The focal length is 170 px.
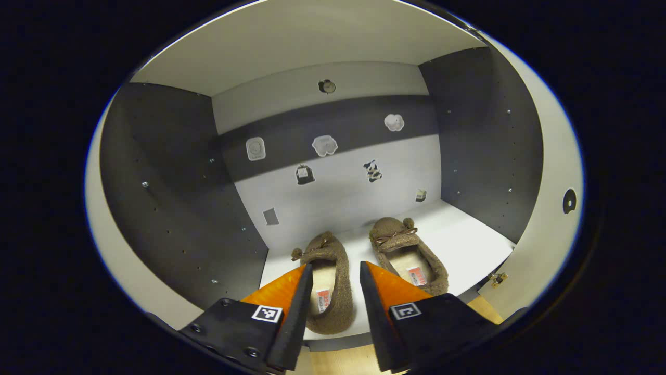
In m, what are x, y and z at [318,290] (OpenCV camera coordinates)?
(-0.020, 0.172, 0.208)

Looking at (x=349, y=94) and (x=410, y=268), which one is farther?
(x=349, y=94)

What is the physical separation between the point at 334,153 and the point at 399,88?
24.2cm

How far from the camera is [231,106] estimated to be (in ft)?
0.854

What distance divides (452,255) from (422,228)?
113 millimetres

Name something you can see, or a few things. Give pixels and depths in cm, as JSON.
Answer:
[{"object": "cabinet shelf", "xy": [468, 245], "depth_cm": 23.1}]

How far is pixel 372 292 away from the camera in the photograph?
8.8 cm

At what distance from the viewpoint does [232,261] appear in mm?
220

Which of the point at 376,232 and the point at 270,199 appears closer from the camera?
the point at 376,232

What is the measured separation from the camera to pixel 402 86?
29.6cm

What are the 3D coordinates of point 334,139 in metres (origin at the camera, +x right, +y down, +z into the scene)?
(0.006, -0.115, 0.326)

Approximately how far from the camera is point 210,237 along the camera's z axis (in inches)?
7.53

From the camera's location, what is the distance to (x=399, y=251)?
8.99 inches

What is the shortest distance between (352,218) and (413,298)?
328 mm

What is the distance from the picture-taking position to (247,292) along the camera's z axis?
0.702 feet

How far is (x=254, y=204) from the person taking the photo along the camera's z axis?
0.344m

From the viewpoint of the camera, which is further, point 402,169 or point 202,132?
point 402,169

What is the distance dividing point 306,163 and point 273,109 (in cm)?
14.7
